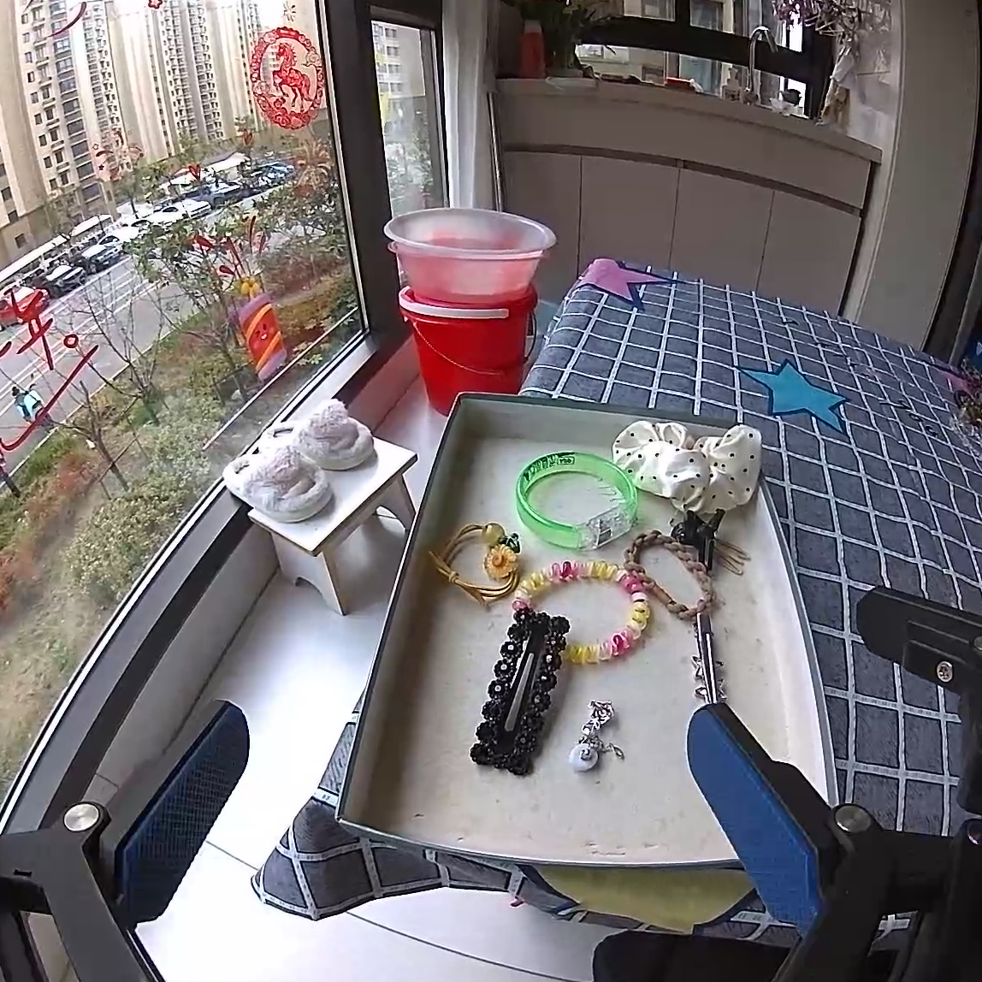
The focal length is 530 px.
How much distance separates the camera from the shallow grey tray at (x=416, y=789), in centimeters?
22 cm.
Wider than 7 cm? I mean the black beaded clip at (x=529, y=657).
No.
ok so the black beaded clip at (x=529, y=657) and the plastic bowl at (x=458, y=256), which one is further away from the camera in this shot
The plastic bowl.
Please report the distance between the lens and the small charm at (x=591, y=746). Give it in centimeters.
22 cm.
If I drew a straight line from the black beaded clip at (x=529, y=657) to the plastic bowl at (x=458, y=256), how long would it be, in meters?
0.98 m.
